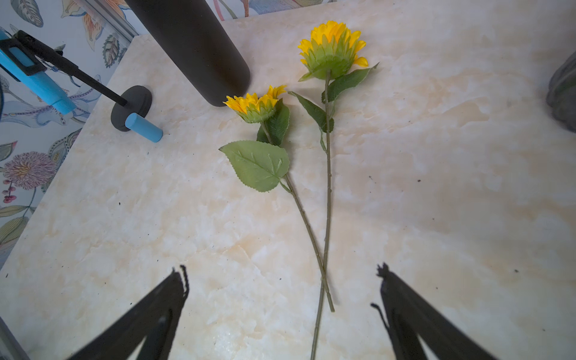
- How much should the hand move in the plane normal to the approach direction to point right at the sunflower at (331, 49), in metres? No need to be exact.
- It's 0.06 m to the right and 0.10 m up in the gripper's frame.
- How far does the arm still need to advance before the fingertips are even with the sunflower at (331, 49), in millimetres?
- About 240 mm.
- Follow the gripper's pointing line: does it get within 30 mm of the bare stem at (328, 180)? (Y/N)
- N
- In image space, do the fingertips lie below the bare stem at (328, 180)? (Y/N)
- Y.
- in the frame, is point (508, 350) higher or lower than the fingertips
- Point (508, 350) is lower in the frame.
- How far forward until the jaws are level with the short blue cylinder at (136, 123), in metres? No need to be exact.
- That'd be 0.30 m.
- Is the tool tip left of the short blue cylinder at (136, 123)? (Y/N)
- N
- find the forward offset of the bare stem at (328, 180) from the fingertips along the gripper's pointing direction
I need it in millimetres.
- About 163 mm along the axis.
